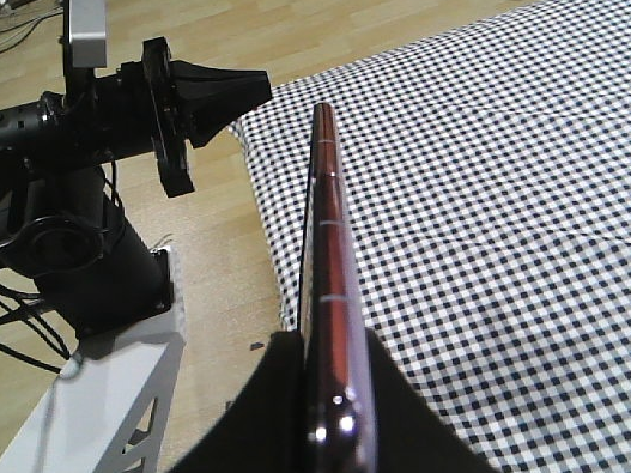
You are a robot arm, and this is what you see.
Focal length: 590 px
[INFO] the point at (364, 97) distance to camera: 118.5 cm.
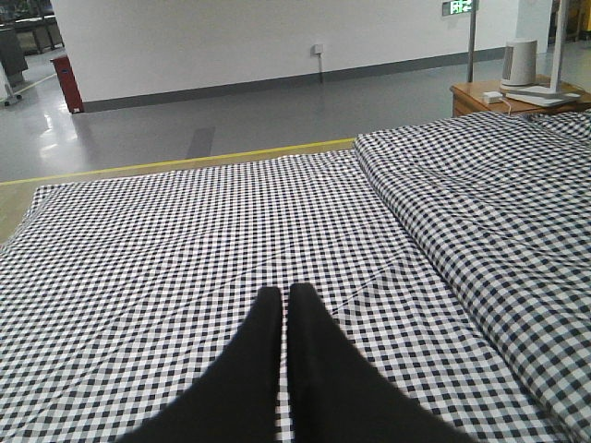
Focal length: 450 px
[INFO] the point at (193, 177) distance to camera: 145.4 cm.
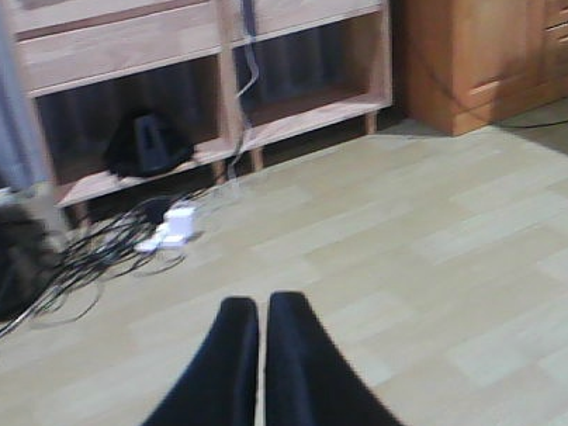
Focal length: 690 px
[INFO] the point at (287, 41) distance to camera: 251.6 cm.
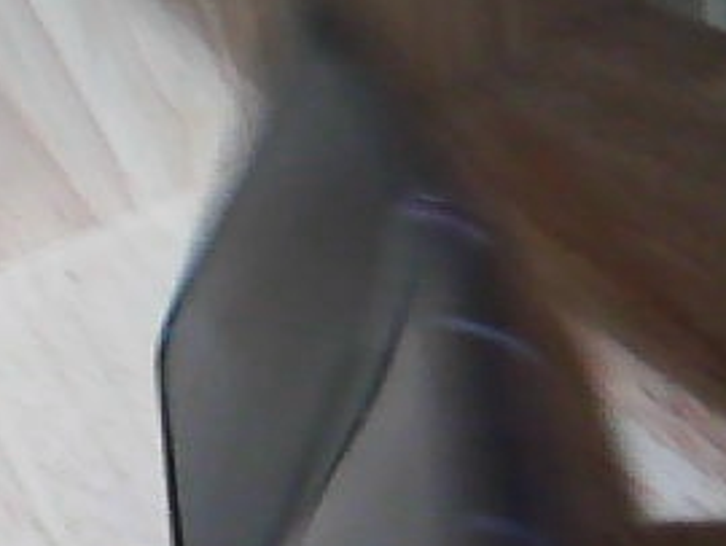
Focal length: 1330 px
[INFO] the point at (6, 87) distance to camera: 26.4 cm.
